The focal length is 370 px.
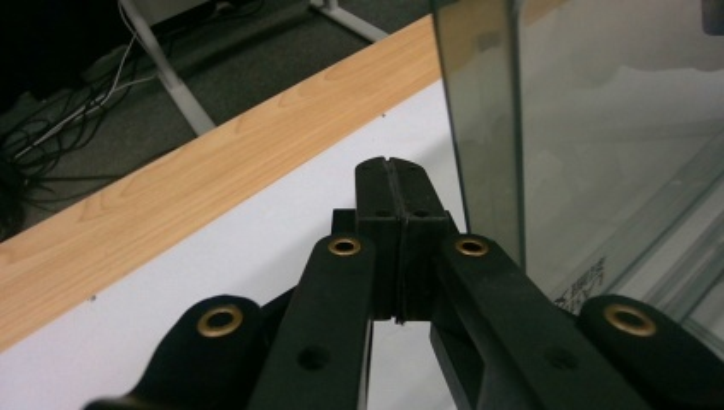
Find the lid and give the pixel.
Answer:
(600, 128)

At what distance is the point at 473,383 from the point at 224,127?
0.275 meters

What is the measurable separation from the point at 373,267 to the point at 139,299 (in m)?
0.168

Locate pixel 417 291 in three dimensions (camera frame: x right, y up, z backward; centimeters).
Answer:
(1.3, -2.1, -9.0)

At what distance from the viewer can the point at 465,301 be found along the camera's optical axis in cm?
6.6

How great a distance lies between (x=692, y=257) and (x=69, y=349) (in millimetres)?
302

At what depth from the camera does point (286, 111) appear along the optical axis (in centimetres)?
29.7

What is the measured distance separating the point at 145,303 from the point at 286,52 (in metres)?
1.492

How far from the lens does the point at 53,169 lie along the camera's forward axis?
3.927 ft

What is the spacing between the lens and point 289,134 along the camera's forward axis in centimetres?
28.1

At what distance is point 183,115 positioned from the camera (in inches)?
51.71

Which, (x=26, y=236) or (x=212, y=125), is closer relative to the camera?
(x=26, y=236)

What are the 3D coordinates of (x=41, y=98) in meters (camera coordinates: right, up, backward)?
(-1.247, 0.417, -1.432)

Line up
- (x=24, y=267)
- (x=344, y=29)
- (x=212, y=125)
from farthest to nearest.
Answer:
(x=344, y=29) > (x=212, y=125) > (x=24, y=267)

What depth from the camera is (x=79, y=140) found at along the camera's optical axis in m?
1.275

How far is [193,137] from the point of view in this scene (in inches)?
48.82

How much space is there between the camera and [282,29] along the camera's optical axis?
160.8 cm

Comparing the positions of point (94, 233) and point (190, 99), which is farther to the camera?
point (190, 99)
